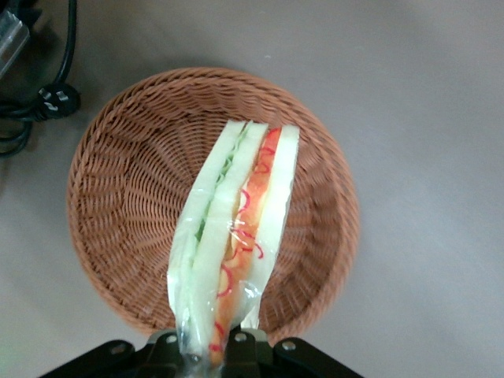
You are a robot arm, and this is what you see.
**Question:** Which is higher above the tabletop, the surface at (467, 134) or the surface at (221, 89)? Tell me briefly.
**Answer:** The one that's higher is the surface at (221, 89).

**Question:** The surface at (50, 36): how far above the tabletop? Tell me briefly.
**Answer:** The surface at (50, 36) is 0.0 cm above the tabletop.

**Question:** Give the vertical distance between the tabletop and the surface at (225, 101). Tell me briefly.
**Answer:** Measured up from the tabletop, the surface at (225, 101) is at 3.2 cm.

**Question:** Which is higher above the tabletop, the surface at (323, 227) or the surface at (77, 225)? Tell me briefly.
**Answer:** The one that's higher is the surface at (77, 225).

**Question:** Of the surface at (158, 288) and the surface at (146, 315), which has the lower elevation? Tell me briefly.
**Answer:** Of the surface at (158, 288) and the surface at (146, 315), the surface at (158, 288) is lower.

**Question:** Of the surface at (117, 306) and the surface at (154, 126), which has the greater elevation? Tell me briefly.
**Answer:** Of the surface at (117, 306) and the surface at (154, 126), the surface at (117, 306) is higher.

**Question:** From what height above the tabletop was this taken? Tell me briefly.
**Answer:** The lens's height over the tabletop is 33.1 cm.

